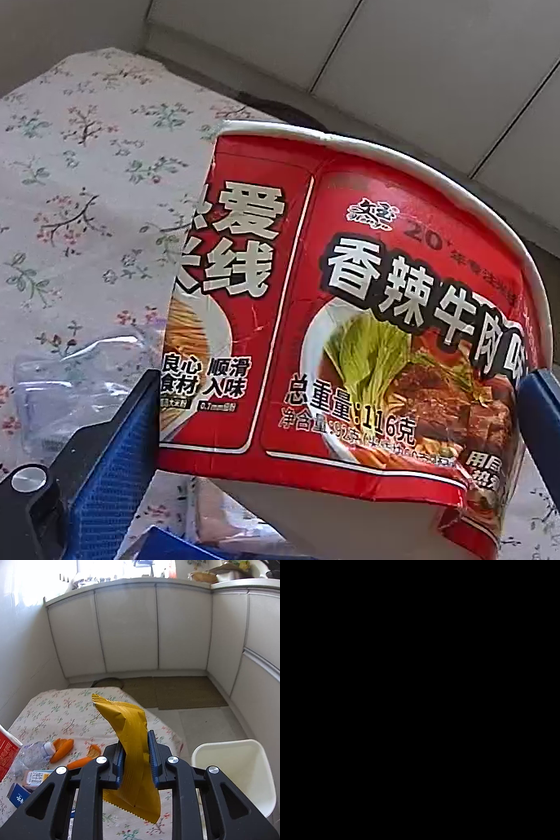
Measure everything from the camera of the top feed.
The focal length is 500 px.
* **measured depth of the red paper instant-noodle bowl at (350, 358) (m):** 0.09
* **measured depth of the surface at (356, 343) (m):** 0.09
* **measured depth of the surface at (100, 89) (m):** 0.43
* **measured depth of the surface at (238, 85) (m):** 1.04
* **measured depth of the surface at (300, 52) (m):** 0.94
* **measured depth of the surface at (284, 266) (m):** 0.10
